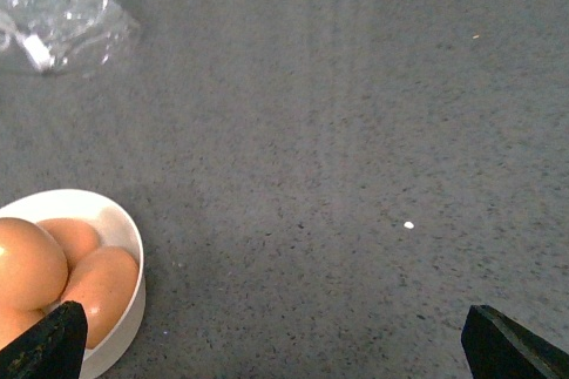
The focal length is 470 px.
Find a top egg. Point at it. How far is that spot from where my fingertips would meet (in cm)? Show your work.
Where the fingertips would meet: pixel (264, 317), depth ≈ 10.0 cm
Top egg: pixel (17, 264), depth ≈ 21.6 cm
Forward = object depth − fingertip depth = 21.6 − 10.0 = 11.6 cm
Right of the fingertips ≈ -10.5 cm
Down from the fingertips ≈ 0.2 cm
Total distance = √(forward² + right² + down²) = √(11.6² + (-10.5)² + 0.2²) = 15.6 cm
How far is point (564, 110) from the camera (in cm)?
31.9
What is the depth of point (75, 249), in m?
0.261
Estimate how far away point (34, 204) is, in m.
0.277
